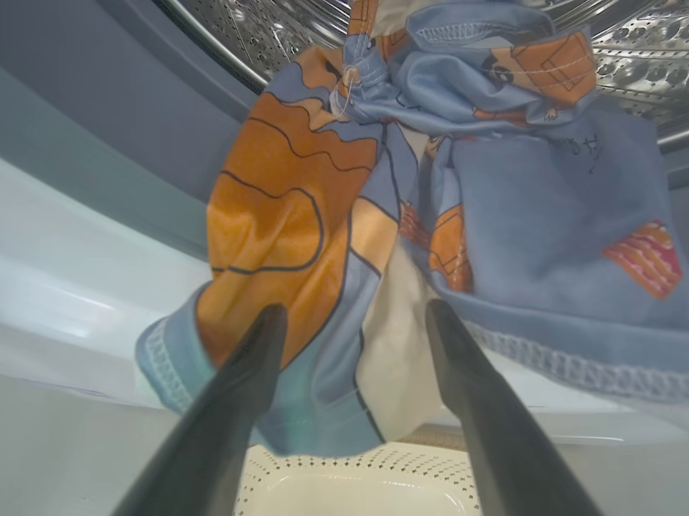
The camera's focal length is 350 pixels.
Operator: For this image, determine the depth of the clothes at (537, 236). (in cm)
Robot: 8.9 centimetres
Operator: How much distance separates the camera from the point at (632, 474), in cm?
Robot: 38.7 centimetres
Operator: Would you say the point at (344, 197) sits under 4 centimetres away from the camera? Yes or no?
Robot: No
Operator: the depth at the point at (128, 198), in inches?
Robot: 4.5 inches
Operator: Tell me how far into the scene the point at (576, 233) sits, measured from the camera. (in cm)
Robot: 8.9 centimetres
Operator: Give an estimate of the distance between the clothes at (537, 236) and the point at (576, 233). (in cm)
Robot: 1.1 centimetres
